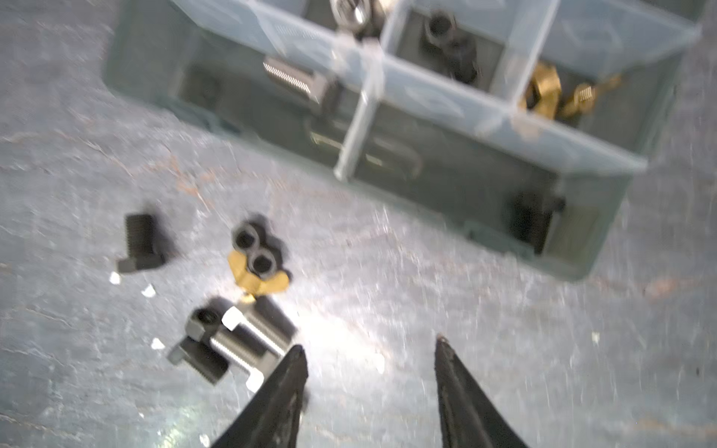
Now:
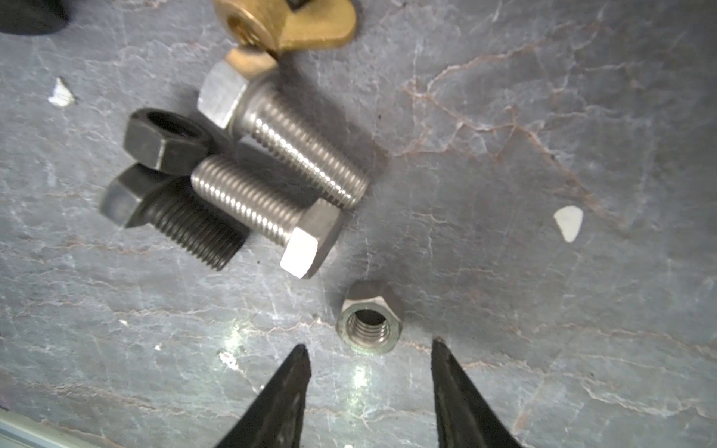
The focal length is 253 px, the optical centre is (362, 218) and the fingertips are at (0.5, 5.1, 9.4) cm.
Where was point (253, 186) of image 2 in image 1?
[239, 345]
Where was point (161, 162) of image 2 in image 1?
[200, 337]
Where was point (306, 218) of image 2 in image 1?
[260, 364]
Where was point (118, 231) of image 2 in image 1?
[158, 358]
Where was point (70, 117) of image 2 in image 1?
[150, 301]
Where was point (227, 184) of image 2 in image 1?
[226, 343]
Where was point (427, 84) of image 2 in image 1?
[317, 302]
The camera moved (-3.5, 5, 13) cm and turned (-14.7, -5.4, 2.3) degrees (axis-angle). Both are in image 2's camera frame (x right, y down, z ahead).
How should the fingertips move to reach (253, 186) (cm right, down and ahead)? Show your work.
Same point in image 1: (239, 345)
Lens distortion: small, but non-square pixels can throw off triangulation
Depth by eye ≈ 8.4 cm
Right of the camera = (x - centre x) × depth / focal length = (253 - 362) × 8.4 / 253 = -3.6 cm
Down from the camera = (y - centre y) × depth / focal length = (186 - 218) × 8.4 / 253 = -1.1 cm
Offset = (right, down, depth) - fingertips = (-3.6, -1.1, 8.4) - (0.5, 5.1, 9.4) = (-4.1, -6.2, -1.0) cm
Between the fingers? no
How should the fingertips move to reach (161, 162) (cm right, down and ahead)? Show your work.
Same point in image 1: (200, 337)
Lens distortion: small, but non-square pixels can throw off triangulation
Depth by eye ≈ 7.7 cm
Right of the camera = (x - centre x) × depth / focal length = (161 - 362) × 7.7 / 253 = -6.1 cm
Down from the camera = (y - centre y) × depth / focal length = (162 - 218) × 7.7 / 253 = -1.7 cm
Offset = (right, down, depth) - fingertips = (-6.1, -1.7, 7.7) - (0.5, 5.1, 9.4) = (-6.6, -6.8, -1.7) cm
Between the fingers? no
